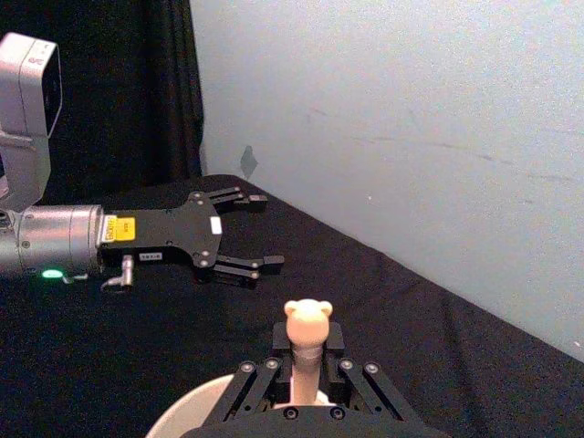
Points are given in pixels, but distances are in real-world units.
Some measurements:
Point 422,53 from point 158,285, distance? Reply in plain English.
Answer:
About 42.2 centimetres, straight-line.
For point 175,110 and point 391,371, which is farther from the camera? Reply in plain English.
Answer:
Farther: point 175,110
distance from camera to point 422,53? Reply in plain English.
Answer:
That's 41.7 centimetres.
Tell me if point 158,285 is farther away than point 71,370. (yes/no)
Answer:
yes
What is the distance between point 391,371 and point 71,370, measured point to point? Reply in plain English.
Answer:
They're about 29.5 centimetres apart.
